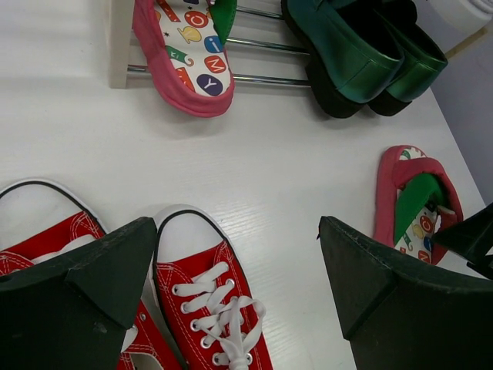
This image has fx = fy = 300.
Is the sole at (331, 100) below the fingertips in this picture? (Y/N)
N

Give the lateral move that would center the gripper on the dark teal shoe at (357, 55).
right 0.138 m

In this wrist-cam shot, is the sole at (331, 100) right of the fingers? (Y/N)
Y

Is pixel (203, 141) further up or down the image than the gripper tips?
up

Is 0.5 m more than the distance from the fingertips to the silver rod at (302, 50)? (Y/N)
Y

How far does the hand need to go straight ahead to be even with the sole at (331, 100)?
roughly 0.268 m

